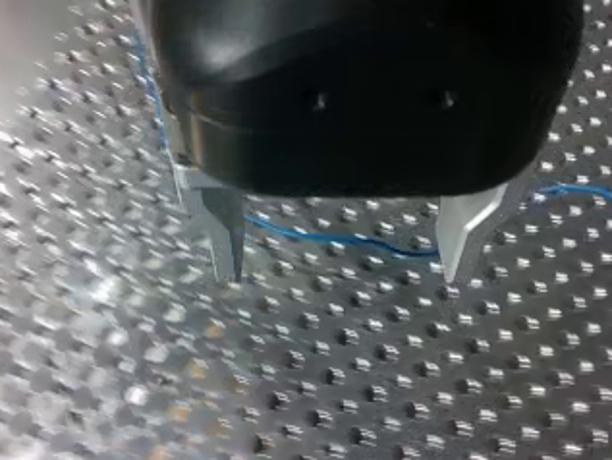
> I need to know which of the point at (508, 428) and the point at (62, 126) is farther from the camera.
point at (62, 126)
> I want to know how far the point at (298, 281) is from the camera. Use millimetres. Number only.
288
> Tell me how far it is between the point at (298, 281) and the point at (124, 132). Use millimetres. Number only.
123
